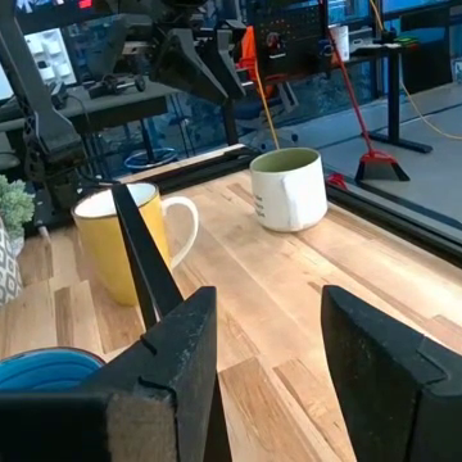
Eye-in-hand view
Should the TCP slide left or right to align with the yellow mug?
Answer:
left
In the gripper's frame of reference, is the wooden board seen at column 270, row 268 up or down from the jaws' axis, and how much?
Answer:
down by 16.0 centimeters
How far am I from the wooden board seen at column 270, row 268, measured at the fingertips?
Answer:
38.8 centimeters
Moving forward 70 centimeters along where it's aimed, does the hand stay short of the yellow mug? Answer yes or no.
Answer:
no
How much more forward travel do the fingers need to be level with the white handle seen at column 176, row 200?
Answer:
35.2 centimeters
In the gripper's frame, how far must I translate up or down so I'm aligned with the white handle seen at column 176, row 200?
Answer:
down by 7.6 centimeters
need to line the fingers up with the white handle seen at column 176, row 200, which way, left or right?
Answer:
left
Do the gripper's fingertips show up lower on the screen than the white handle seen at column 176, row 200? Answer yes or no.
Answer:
yes
